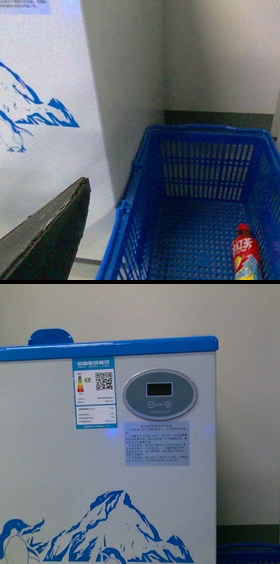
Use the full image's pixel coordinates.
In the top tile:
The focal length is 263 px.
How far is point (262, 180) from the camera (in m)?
0.634
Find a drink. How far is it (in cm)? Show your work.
Position in the image: (245, 255)
Endpoints: (232, 254), (259, 253)
Apparent size = sqrt((259 - 232)^2 + (254 - 253)^2) = 27 px
Real size: about 6.3 cm
Depth = focal length * real size / apparent size = 263 * 6.3 / 27 = 61.4 cm
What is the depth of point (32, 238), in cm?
6.8
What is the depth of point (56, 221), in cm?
7.6
